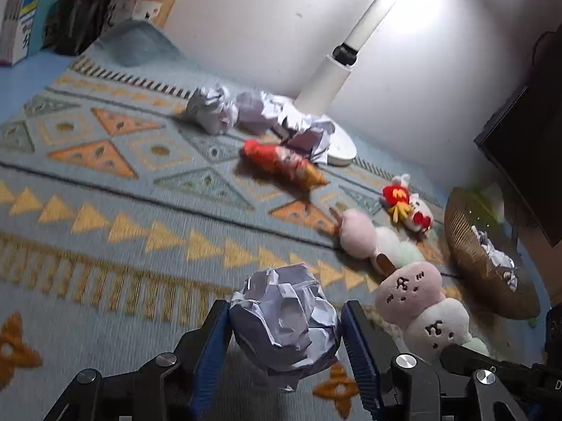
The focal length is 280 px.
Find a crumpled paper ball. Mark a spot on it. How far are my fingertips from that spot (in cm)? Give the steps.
Where the fingertips would meet: pixel (283, 307), depth ~ 13.1 cm
Crumpled paper ball: pixel (286, 325), depth ~ 10.5 cm
Forward = object depth - fingertip depth = 10.5 - 13.1 = -2.6 cm
Right of the fingertips ~ 0.1 cm
Down from the fingertips ~ 0.1 cm
Distance = sqrt(forward**2 + right**2 + down**2) = sqrt((-2.6)**2 + 0.1**2 + 0.1**2) = 2.6 cm
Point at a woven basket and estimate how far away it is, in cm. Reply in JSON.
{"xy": [477, 268], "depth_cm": 30.0}
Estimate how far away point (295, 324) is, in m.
0.10
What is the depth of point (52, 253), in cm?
12.1
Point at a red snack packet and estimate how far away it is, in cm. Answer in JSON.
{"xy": [283, 161], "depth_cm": 25.6}
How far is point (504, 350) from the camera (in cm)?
30.7
